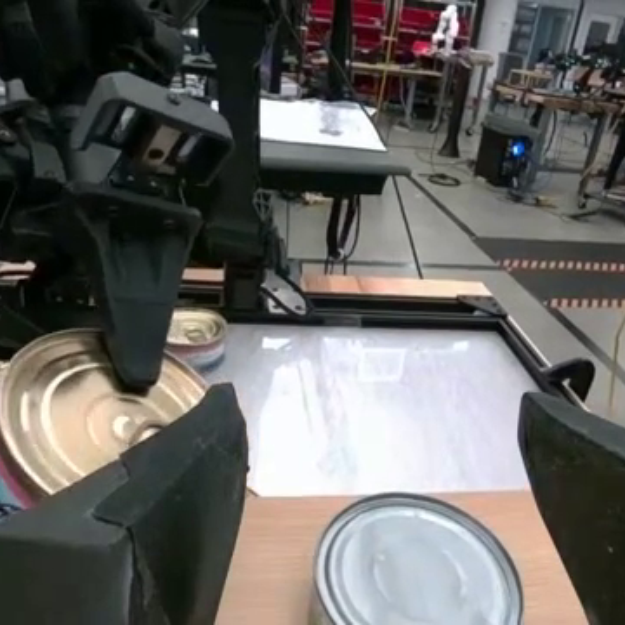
Which way should the gold lid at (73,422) slide to get farther from the centre of the photo, right or left?
left
Which sideways error, left or right from the camera's view, does the gripper have when the gold lid is the reference?
right
